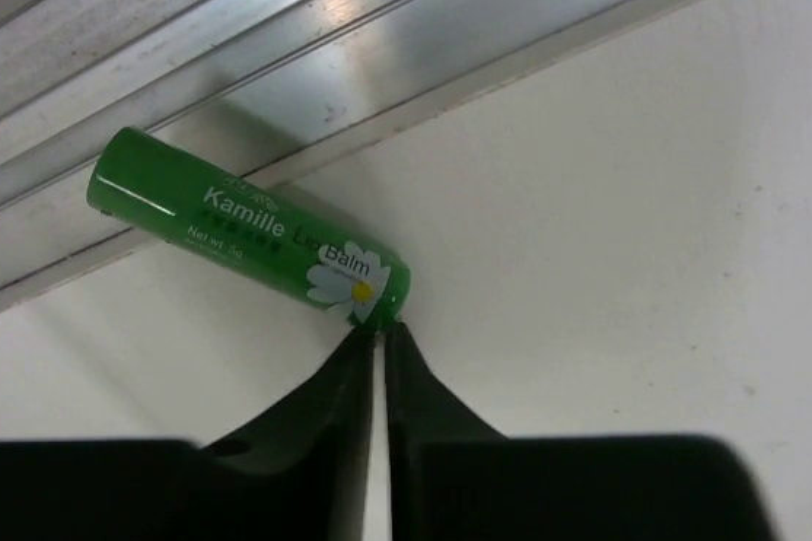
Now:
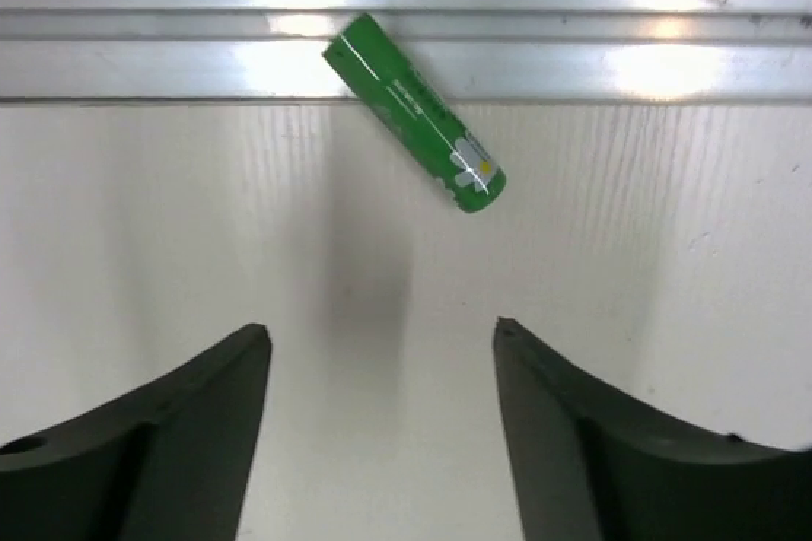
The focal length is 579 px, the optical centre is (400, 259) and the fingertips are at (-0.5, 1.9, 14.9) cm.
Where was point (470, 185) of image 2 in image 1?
[350, 318]
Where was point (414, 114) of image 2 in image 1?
[234, 259]
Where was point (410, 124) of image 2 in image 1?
[239, 267]
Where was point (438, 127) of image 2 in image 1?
[273, 268]
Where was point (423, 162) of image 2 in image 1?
[288, 292]
